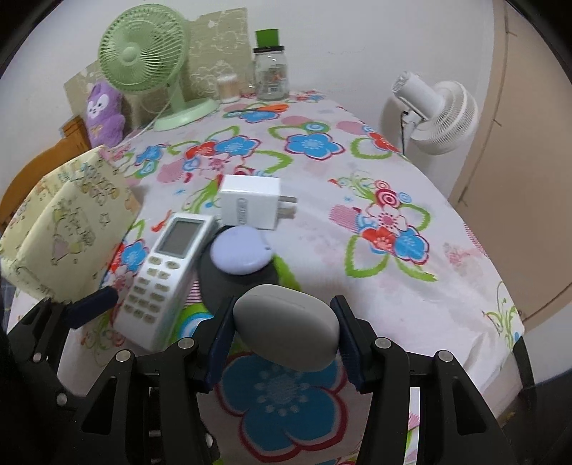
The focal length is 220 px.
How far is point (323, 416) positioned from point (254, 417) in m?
0.040

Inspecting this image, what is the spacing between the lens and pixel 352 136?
29.3cm

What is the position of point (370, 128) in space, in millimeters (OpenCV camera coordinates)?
(146, -197, 315)

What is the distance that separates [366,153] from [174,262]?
25.7 centimetres

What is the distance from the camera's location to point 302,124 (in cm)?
32.5

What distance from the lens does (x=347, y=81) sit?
0.530 m

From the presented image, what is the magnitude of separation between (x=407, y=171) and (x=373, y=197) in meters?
0.084

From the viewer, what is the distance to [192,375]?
6.2 centimetres

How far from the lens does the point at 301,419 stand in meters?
0.098

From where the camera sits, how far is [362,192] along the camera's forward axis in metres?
0.210

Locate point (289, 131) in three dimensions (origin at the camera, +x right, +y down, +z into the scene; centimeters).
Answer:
(0.7, -17.6, 30.9)

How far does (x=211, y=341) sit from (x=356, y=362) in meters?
0.056

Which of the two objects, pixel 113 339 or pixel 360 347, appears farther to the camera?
pixel 113 339

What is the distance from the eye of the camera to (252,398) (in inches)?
4.22

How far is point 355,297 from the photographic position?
0.144m

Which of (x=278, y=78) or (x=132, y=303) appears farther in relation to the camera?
(x=278, y=78)

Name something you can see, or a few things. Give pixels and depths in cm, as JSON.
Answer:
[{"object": "grey oval case", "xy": [286, 326], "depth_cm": 8.8}]

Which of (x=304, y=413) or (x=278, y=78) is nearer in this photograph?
(x=304, y=413)
